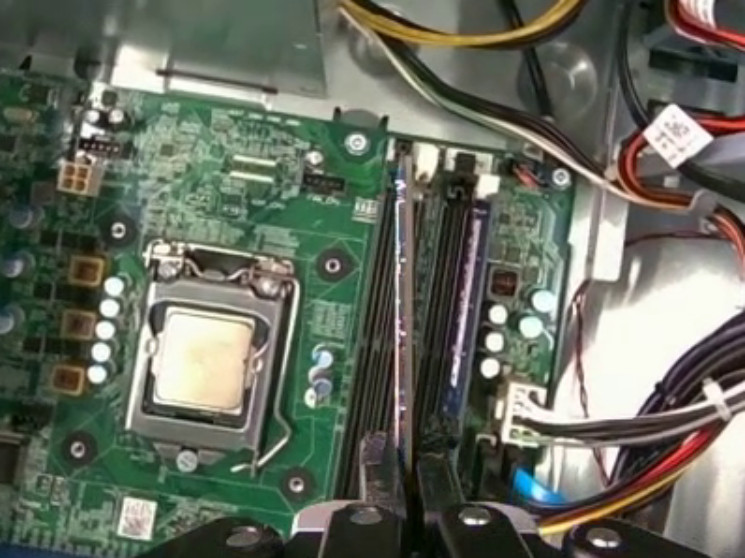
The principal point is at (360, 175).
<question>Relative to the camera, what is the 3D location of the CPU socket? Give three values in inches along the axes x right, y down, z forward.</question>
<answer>(-1.9, 2.2, 9.8)</answer>
